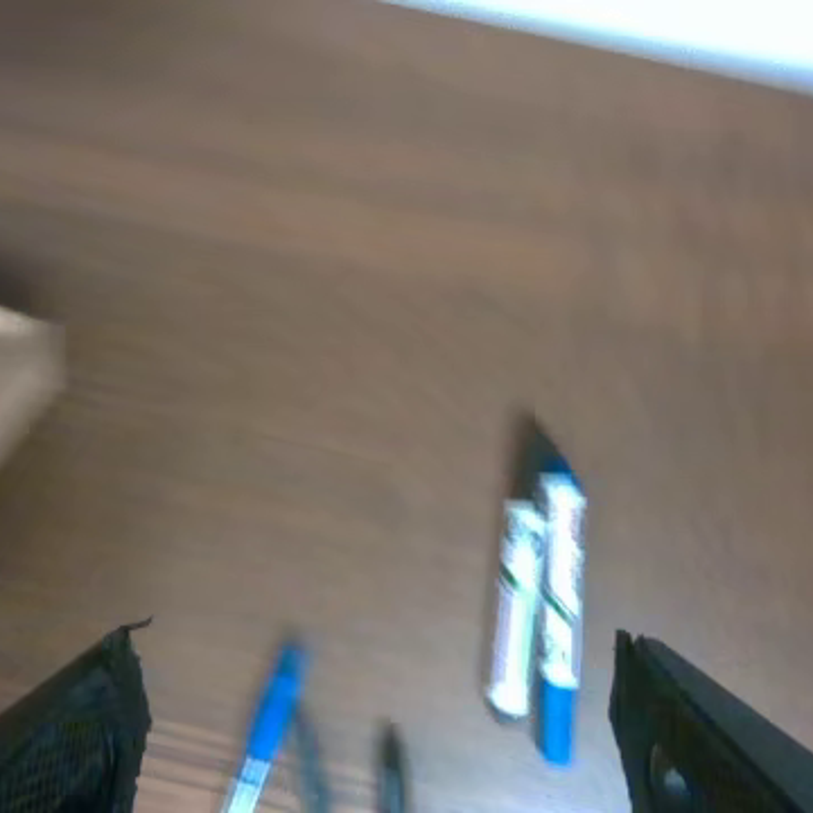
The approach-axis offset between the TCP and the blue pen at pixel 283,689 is 18.9 cm.
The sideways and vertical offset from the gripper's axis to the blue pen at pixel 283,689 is 4.9 cm to the left and 19.9 cm down.
